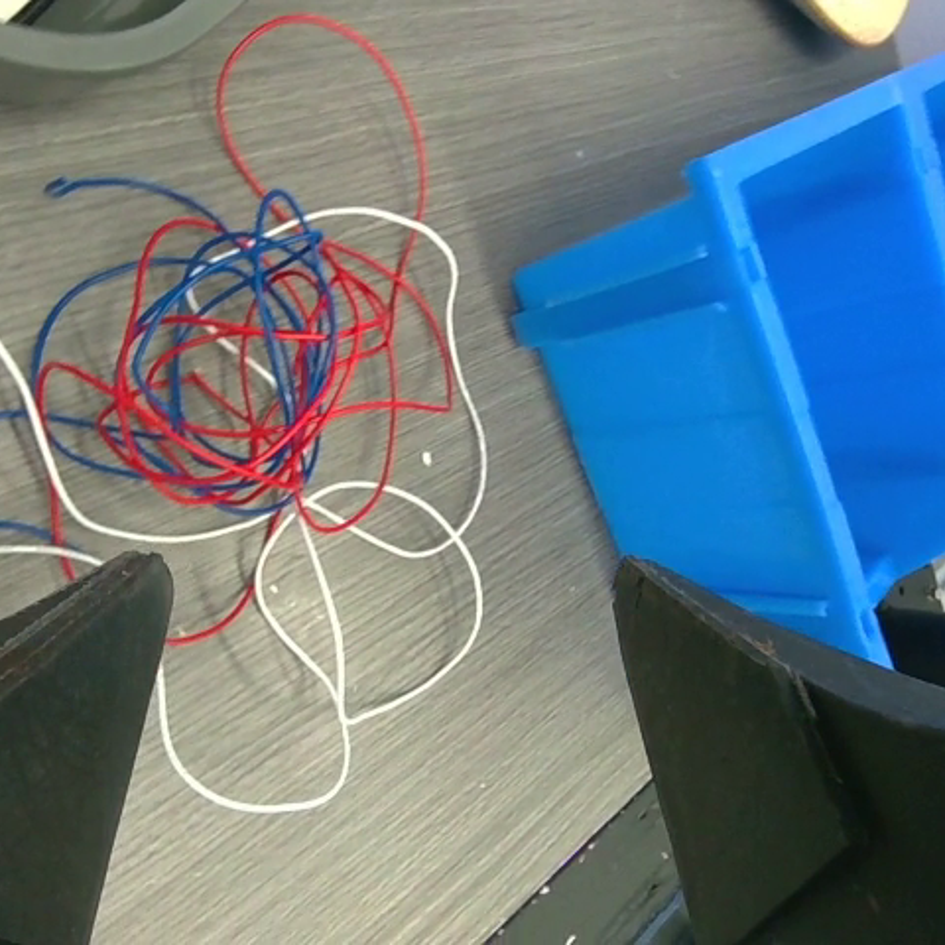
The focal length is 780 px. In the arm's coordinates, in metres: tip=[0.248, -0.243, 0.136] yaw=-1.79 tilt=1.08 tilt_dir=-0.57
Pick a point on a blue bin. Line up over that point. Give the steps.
Blue bin: at (766, 355)
Going straight down, the gripper lands at: (187, 565)
Error right in the picture ≈ 0.151 m
Error up in the picture ≈ 0.067 m
Picture right, in the arm's axes = (cos(yaw), sin(yaw)) = (cos(-1.79), sin(-1.79)) = (-0.217, -0.976)
Picture up, in the arm's axes = (-sin(yaw), cos(yaw)) = (0.976, -0.217)
Move = error right × picture right + error up × picture up = 0.151 × (-0.217, -0.976) + 0.067 × (0.976, -0.217) = (0.033, -0.162) m
Target = tip + move = (0.248, -0.243) + (0.033, -0.162) = (0.281, -0.405) m
Length of the move = √(0.033² + (-0.162)²) = 0.165 m
Already lined up (within 0.02 m)? 0.165 ≥ 0.02, so no
